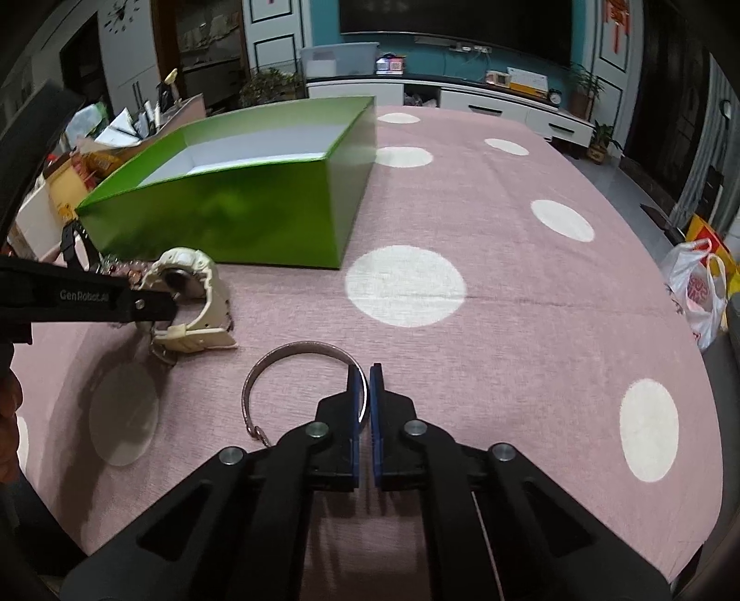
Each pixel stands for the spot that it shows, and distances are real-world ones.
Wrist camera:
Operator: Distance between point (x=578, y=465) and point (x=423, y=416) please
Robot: 87 mm.
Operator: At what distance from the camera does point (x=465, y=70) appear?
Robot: 1437 mm.
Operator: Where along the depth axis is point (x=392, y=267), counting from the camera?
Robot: 180 mm.
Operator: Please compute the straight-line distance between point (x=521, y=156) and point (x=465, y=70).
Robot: 1877 mm.
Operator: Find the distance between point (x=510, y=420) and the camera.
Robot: 113 mm.
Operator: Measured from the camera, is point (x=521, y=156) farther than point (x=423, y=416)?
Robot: Yes.
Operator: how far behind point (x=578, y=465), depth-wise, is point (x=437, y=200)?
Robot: 142 mm.
